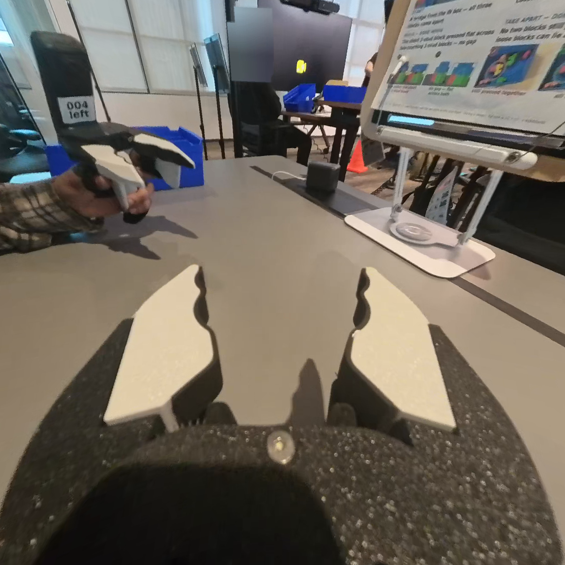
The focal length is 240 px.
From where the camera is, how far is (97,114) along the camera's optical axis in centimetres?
357.7

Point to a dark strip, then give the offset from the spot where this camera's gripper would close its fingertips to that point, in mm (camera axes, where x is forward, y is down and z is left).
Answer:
[330, 198], offset (424, -191, -115)

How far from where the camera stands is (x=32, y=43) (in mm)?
233

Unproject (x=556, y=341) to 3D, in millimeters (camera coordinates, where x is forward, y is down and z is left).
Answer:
(263, 66, -304)

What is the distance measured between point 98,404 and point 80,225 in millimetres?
409

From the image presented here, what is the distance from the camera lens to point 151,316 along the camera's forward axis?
8.8 centimetres

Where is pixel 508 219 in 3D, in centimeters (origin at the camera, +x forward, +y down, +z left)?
(86.3, -23.1, -82.4)

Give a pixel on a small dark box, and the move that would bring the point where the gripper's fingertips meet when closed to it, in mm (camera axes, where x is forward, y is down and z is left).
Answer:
(323, 175), offset (443, -255, -101)

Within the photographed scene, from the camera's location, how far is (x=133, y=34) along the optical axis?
351.0cm

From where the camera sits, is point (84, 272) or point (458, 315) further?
point (84, 272)

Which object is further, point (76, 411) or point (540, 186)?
point (540, 186)

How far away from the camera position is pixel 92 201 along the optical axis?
329mm

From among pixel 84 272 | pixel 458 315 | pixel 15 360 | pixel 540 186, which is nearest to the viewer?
pixel 15 360

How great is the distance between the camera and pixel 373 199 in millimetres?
587

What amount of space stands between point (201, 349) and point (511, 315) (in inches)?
14.82

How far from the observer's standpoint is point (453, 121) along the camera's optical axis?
1.012ft

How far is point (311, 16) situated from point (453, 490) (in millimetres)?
5174

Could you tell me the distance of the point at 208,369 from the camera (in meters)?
0.07

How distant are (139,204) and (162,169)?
62 mm
